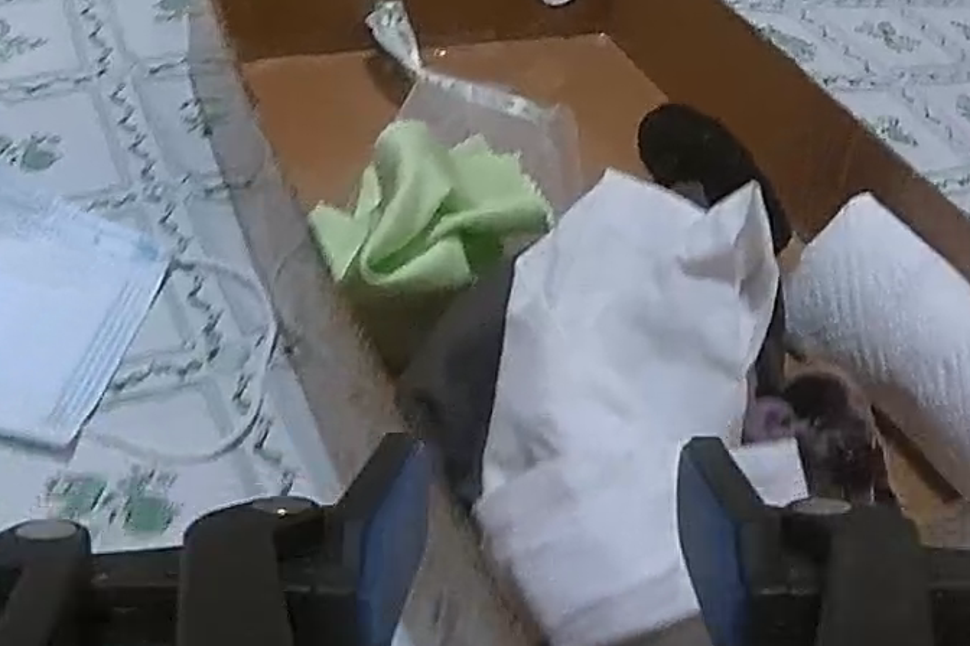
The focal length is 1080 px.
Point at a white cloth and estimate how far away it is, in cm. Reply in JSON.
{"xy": [640, 309], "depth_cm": 28.7}
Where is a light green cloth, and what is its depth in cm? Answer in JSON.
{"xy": [430, 218], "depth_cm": 31.2}
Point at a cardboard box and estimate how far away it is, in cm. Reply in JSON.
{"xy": [295, 94], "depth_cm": 43.9}
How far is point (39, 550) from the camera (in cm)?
8.7
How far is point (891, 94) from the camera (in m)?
0.574
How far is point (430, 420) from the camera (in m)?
0.279
